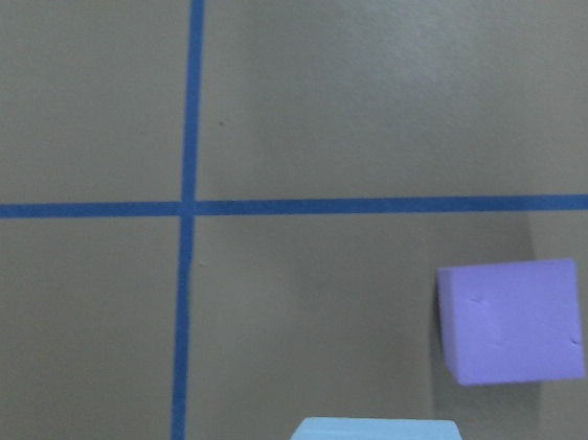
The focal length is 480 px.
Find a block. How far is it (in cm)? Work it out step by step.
Pixel: (510, 316)
Endpoints: (507, 264), (515, 381)
Span in the image = √((515 − 507)² + (381 − 264)²) = 117 px
Real span ≈ 5.8 cm
Distance = focal length × real span ÷ span in the image = 480 × 5.8 ÷ 117 = 23.8 cm
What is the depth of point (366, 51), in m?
0.307
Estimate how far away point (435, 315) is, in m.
0.299
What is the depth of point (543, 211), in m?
0.296
